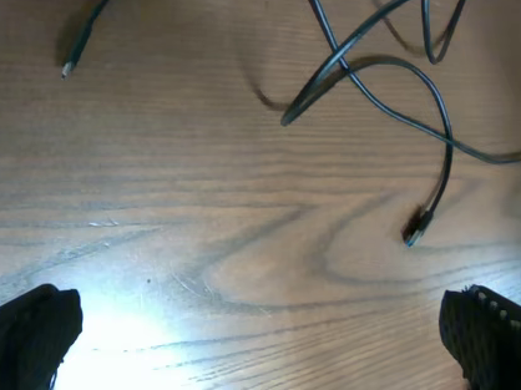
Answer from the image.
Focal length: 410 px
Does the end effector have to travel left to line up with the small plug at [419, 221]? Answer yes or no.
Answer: no
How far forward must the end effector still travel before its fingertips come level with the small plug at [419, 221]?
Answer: Approximately 0.225 m.
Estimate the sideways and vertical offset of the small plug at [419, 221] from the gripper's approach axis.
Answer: Right by 0.136 m / down by 0.126 m.
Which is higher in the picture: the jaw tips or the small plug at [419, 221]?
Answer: The small plug at [419, 221].
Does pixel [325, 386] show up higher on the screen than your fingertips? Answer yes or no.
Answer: No.
